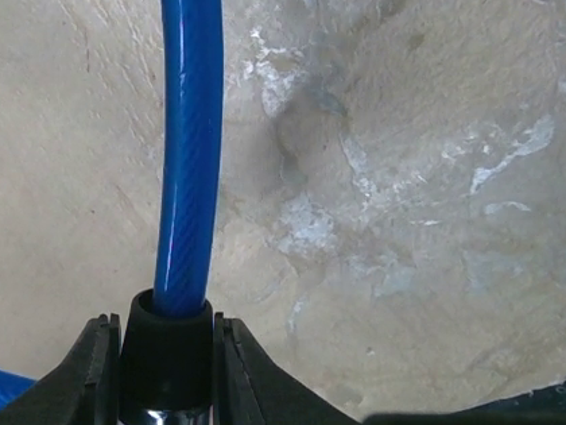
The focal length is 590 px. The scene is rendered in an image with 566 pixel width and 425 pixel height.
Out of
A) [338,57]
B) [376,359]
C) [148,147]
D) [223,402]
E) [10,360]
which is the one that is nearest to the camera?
[223,402]

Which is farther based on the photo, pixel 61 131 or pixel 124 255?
pixel 124 255

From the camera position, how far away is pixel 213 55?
119 millimetres

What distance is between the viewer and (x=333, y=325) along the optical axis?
20.6 centimetres

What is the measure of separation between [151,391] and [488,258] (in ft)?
0.328

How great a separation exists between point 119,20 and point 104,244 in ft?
0.294

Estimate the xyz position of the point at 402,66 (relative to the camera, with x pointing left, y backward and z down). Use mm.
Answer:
(-28, -150, -35)

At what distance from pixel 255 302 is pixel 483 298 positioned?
74 millimetres

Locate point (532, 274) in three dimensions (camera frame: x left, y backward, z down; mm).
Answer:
(-67, -173, 17)

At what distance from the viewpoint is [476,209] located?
0.545ft

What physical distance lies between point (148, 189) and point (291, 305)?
2.50 inches

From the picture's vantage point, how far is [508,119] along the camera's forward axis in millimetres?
151

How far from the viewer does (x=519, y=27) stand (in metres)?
0.138

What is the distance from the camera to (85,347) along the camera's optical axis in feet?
0.374

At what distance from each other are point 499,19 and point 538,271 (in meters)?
0.071

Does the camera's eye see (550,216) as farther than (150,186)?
No

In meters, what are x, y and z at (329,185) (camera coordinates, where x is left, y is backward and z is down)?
(-0.012, -0.174, -0.008)

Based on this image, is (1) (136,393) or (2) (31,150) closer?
(1) (136,393)

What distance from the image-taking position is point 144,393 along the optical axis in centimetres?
13.1

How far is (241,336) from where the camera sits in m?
0.127

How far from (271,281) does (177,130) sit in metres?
0.094

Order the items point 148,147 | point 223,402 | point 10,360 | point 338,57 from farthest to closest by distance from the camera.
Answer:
point 10,360, point 148,147, point 338,57, point 223,402

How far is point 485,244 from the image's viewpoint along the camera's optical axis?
17.2cm
